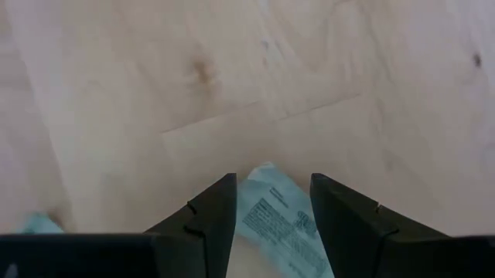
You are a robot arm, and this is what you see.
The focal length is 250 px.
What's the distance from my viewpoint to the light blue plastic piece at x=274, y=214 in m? Measured from the camera, the light blue plastic piece at x=274, y=214 is 0.115 m away.
